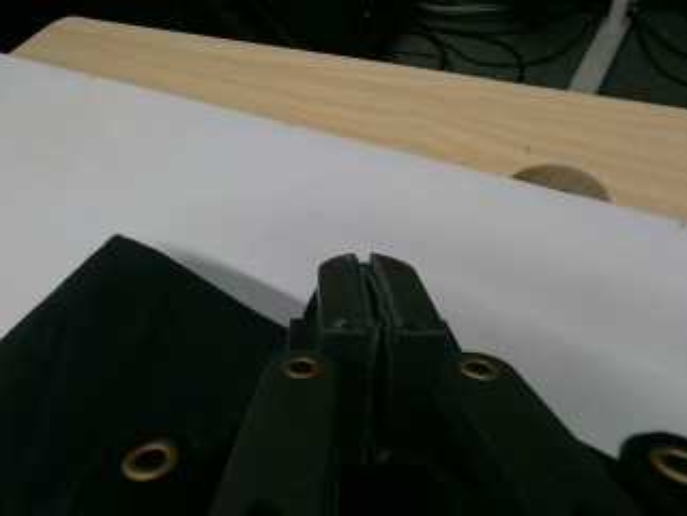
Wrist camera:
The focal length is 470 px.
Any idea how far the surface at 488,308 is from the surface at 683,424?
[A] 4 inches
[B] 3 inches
B
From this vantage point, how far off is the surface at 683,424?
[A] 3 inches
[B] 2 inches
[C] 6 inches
C
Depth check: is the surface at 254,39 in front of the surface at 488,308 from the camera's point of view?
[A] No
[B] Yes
A
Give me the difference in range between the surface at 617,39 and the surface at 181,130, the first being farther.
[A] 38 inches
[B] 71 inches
A
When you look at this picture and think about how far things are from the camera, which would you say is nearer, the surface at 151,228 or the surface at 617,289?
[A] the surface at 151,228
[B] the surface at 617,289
B
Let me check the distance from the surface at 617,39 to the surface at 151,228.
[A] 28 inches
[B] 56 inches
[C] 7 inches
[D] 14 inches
B
